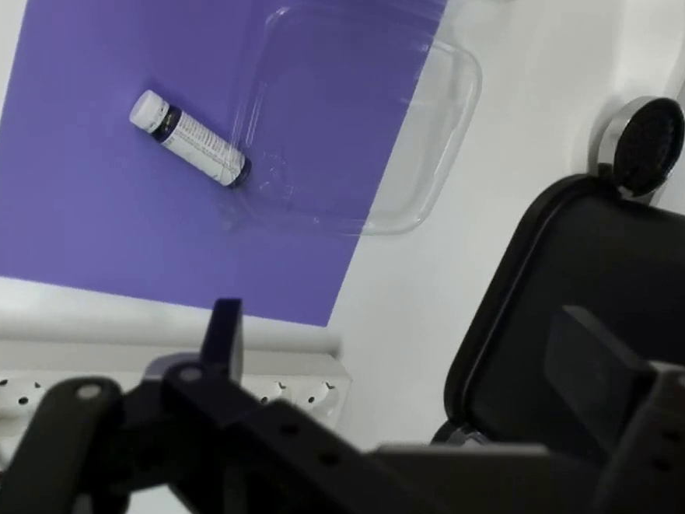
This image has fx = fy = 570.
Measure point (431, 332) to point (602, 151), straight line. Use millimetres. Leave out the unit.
221
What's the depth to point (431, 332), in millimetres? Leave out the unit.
529
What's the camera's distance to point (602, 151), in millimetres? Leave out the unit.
530
